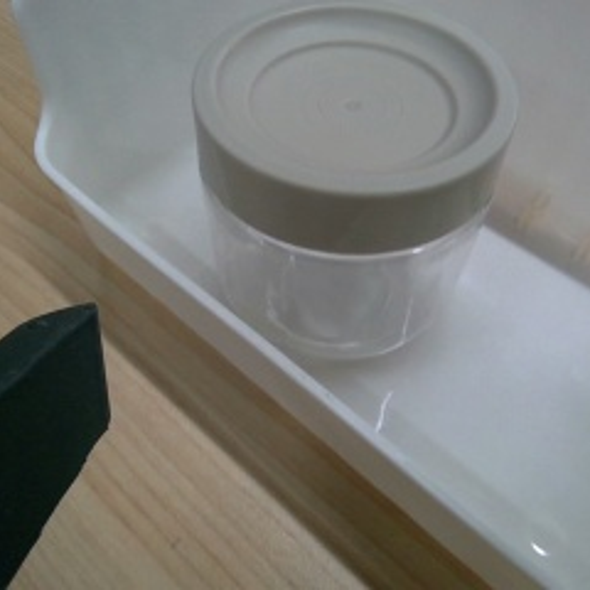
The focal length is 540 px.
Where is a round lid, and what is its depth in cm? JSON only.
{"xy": [357, 102], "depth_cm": 13.4}
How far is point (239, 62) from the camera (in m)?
0.137
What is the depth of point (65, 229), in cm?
22.1
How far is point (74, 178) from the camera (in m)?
0.195
